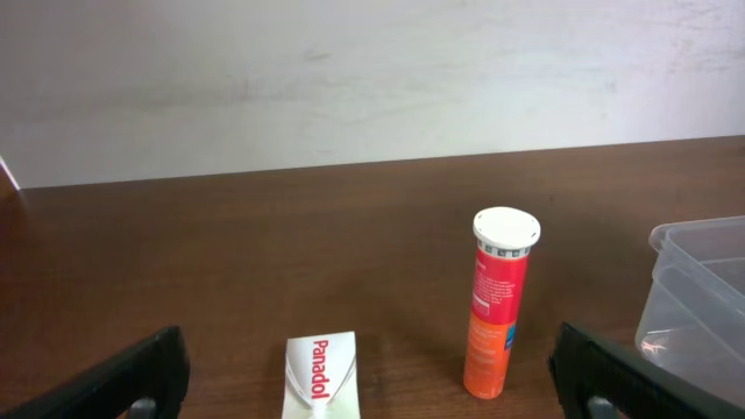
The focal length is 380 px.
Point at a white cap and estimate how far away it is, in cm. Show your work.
Location: (505, 227)
Opposite edges: (474, 228), (539, 228)
Apparent size = 539 - 474 = 65 px
Physical size ~ 3.4 cm
Depth = focal length * physical size / apparent size = 380 * 3.4 / 65 = 19.9 cm
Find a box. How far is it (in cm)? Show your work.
Location: (321, 355)
Opposite edges: (285, 375), (356, 375)
Apparent size = 356 - 285 = 71 px
Physical size ~ 4.8 cm
Depth = focal length * physical size / apparent size = 380 * 4.8 / 71 = 25.7 cm
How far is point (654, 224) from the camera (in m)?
0.428
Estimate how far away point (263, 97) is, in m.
0.565
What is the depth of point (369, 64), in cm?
55.2
